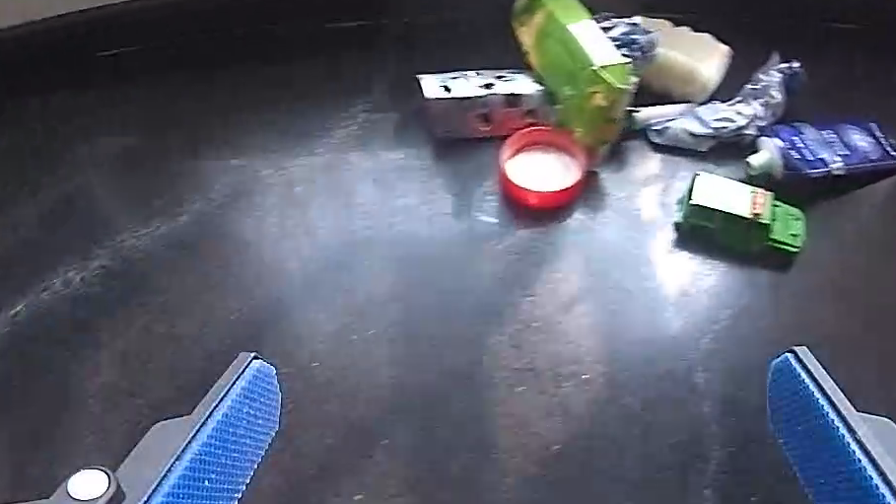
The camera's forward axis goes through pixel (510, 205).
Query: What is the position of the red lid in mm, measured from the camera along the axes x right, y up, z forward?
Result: [16, 8, 366]
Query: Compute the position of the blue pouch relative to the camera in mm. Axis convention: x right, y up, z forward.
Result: [221, 25, 374]
